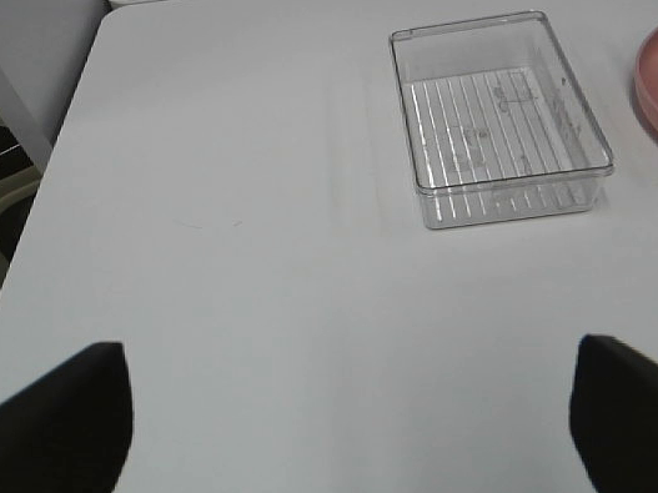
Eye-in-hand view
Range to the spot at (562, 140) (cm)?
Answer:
48 cm.
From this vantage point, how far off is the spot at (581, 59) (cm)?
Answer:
Roughly 54 cm from the viewpoint.
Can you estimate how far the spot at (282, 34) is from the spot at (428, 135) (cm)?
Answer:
roughly 21 cm
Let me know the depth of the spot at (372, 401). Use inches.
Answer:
The camera is 15 in from the spot at (372, 401).
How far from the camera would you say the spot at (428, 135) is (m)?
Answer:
0.51 m.
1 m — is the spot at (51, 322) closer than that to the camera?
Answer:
Yes.
